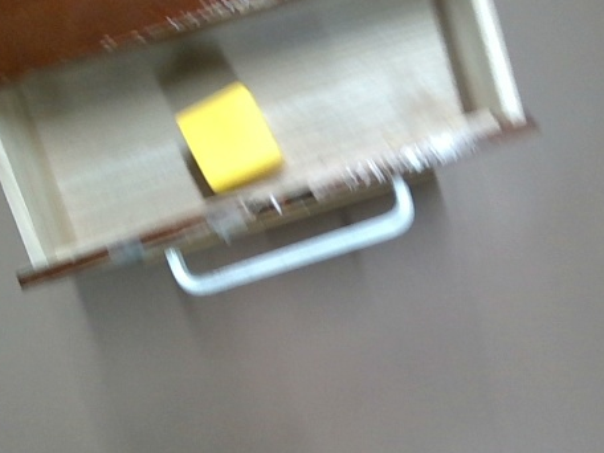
- Which of the handle at 364,233 or the yellow block at 227,133 leaves more empty space between itself and the bottom of the image?
- the yellow block
- After a horizontal mirror of the image, is the yellow block at 227,133 found to the right or left of the handle at 364,233?
- right
- Which direction, right or left from the camera's perspective, does the yellow block at 227,133 travel if someone pushes it directly away from the handle at 364,233?
- left
